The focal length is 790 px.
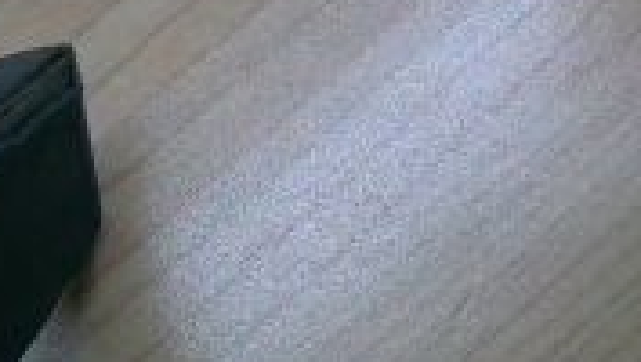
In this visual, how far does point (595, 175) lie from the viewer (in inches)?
3.82

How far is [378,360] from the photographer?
9.4 centimetres

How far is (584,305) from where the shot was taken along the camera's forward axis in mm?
93

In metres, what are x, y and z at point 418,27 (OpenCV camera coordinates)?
(0.013, -0.021, 0.105)

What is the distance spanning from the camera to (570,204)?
0.096 meters

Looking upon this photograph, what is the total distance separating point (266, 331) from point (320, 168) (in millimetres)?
21

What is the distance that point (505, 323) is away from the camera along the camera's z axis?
94 mm

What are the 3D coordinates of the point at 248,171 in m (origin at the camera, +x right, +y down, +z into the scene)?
(-0.009, -0.001, 0.102)

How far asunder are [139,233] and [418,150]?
1.41 inches

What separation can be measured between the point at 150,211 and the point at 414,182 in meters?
0.033

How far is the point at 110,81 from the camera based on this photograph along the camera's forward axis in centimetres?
10.7

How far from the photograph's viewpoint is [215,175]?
4.03 inches

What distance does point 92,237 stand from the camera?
0.100 m

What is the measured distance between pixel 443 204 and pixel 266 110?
26 mm

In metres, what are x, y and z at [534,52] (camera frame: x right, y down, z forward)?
(0.029, -0.017, 0.102)

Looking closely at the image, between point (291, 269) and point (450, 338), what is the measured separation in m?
0.021

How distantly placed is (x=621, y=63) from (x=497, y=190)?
0.081 ft

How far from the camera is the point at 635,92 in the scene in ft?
0.326
